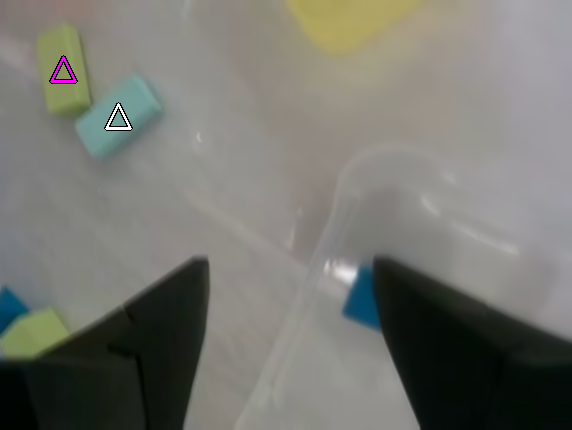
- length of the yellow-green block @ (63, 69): 63 millimetres
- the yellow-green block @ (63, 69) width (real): 34 millimetres
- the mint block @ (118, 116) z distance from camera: 272 millimetres
